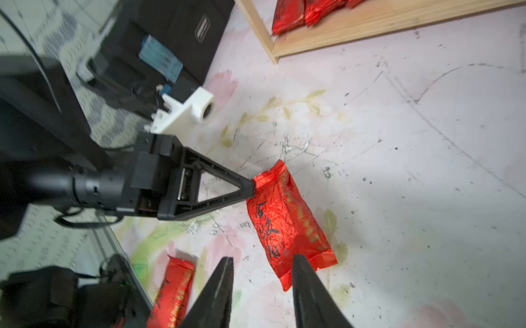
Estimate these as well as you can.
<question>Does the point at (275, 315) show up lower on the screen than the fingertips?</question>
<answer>Yes.</answer>
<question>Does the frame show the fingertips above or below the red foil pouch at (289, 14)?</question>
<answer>The fingertips appear below the red foil pouch at (289, 14) in the frame.</answer>
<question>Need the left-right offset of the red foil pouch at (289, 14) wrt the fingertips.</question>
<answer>The side-to-side move that centers the gripper on the red foil pouch at (289, 14) is 0.042 m to the right.</answer>
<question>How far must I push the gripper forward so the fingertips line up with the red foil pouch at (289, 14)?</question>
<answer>The gripper's remaining advance to be level with the red foil pouch at (289, 14) is 0.285 m.</answer>
